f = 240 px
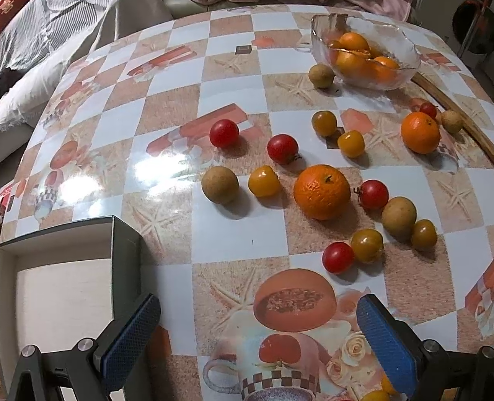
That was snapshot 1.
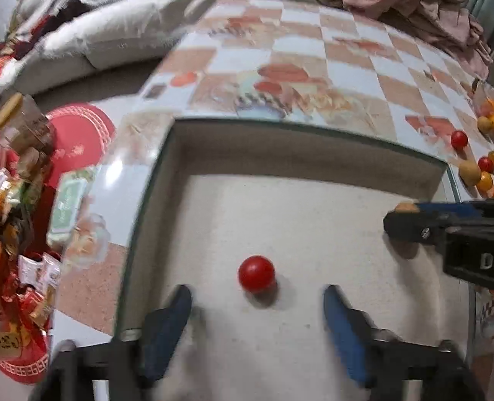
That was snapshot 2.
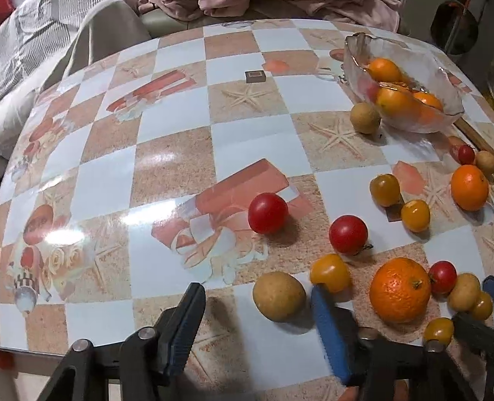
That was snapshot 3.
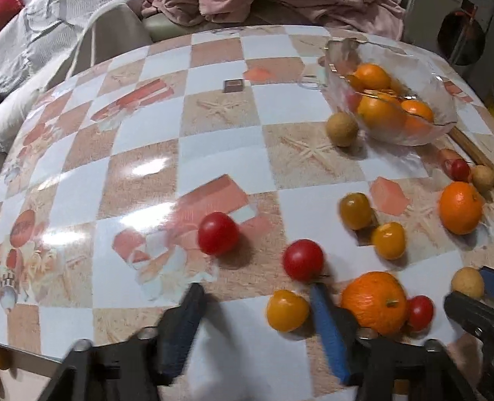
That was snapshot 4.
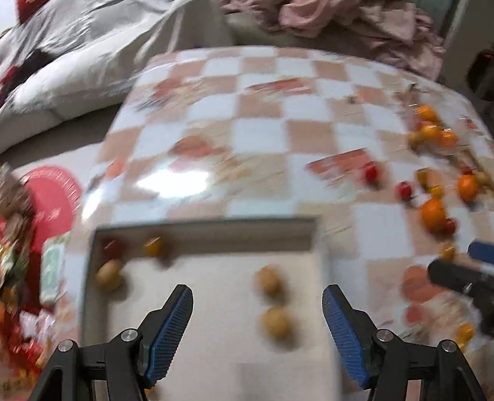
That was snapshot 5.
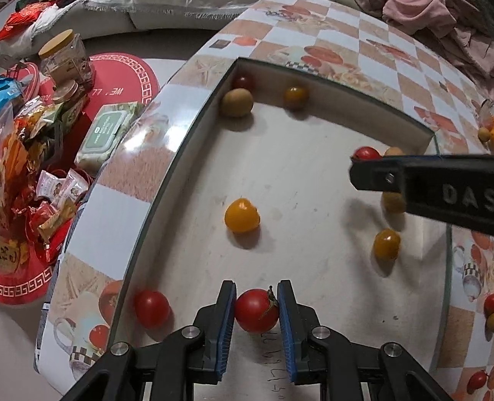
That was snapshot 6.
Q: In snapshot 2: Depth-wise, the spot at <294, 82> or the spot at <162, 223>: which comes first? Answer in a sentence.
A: The spot at <294, 82> and the spot at <162, 223> differ in depth, and the closer of them is the spot at <162, 223>.
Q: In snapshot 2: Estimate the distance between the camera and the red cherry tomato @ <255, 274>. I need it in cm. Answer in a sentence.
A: Measured from the camera, the red cherry tomato @ <255, 274> is 11.3 centimetres away.
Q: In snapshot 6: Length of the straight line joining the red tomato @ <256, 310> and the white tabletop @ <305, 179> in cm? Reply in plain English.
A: Straight-line distance, the red tomato @ <256, 310> to the white tabletop @ <305, 179>: 10.8 centimetres.
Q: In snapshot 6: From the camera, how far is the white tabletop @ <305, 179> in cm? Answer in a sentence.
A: By my estimate, the white tabletop @ <305, 179> is 17.6 centimetres from the camera.
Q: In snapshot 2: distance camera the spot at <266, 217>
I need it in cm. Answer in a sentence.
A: The distance from the camera to the spot at <266, 217> comes out to 14.9 centimetres.
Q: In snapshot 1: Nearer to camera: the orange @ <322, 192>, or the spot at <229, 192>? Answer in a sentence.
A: Of the orange @ <322, 192> and the spot at <229, 192>, the lower depth value goes to the orange @ <322, 192>.
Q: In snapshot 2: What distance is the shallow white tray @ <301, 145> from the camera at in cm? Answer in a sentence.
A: The z-distance from the camera to the shallow white tray @ <301, 145> is 15.5 centimetres.
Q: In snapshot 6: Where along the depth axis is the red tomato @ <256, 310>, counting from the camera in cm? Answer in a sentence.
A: The red tomato @ <256, 310> has a depth from the camera of 10.3 centimetres.
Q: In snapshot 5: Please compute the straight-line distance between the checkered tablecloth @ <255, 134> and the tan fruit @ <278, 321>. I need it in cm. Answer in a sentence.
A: The direct distance between the checkered tablecloth @ <255, 134> and the tan fruit @ <278, 321> works out to 21.5 centimetres.
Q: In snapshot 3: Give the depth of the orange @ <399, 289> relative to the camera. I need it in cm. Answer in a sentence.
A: Seen from the camera, the orange @ <399, 289> lies at a depth of 9.3 centimetres.
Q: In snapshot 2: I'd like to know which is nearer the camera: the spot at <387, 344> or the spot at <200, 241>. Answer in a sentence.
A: When the spot at <387, 344> and the spot at <200, 241> are compared by distance to the camera, the closer is the spot at <387, 344>.
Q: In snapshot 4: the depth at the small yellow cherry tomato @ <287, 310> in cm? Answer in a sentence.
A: The distance between the lens and the small yellow cherry tomato @ <287, 310> is 10.0 centimetres.
